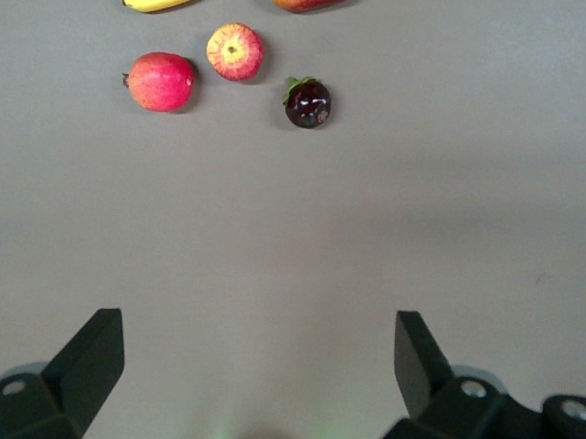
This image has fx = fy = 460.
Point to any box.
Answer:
I can't find the box in this picture.
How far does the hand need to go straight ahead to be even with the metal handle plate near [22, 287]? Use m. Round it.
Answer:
No metal handle plate in view, so I can't say.
